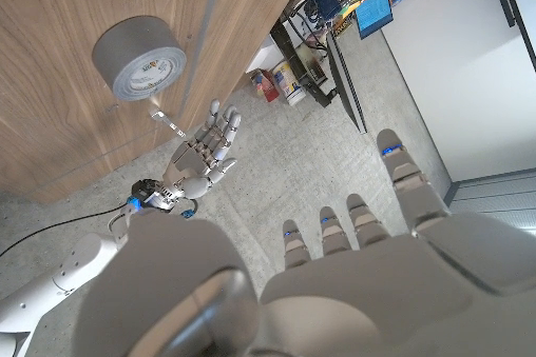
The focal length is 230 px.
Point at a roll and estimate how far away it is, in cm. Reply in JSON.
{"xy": [139, 59], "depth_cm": 35.4}
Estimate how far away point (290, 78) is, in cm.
133.0
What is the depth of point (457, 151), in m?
2.126
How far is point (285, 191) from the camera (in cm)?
130.9
